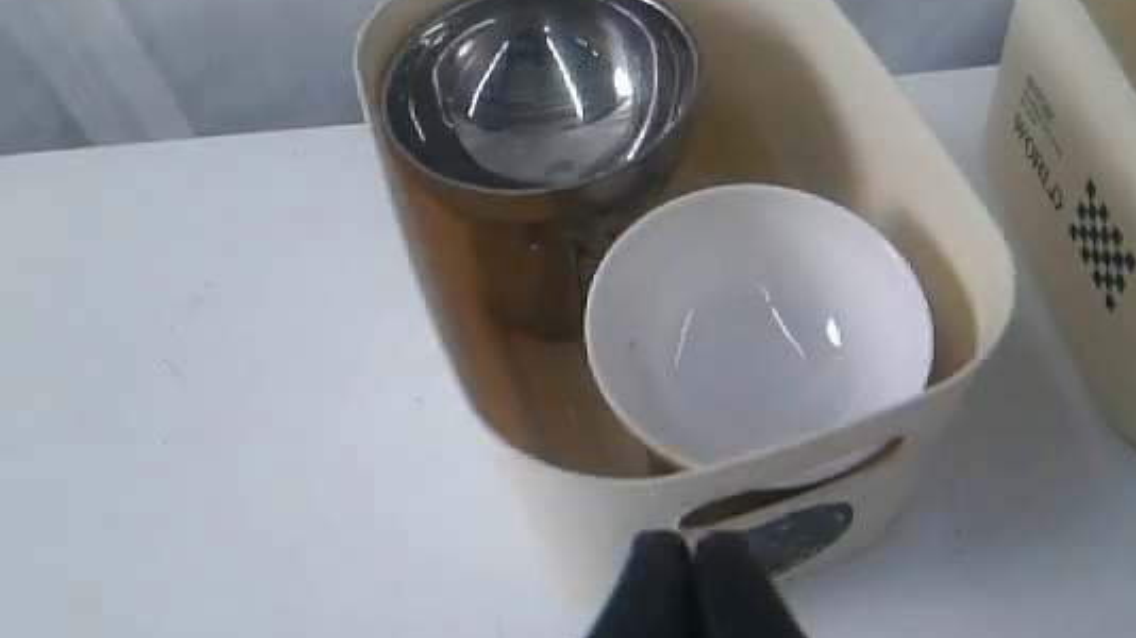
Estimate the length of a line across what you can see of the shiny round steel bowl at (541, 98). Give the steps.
True size: about 11.4 cm
Edges: (383, 99), (692, 99)
Size in the image = 692 - 383 = 309 px
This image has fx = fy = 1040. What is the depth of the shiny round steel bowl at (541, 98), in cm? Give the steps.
Depth = focal length * true size / size in the image = 1040 * 11.4 / 309 = 38.4 cm
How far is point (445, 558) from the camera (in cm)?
43.3
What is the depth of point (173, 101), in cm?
62.9
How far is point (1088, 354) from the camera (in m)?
0.463
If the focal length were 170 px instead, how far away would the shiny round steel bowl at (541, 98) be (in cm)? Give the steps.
Depth = focal length * true size / size in the image = 170 * 11.4 / 309 = 6.3 cm
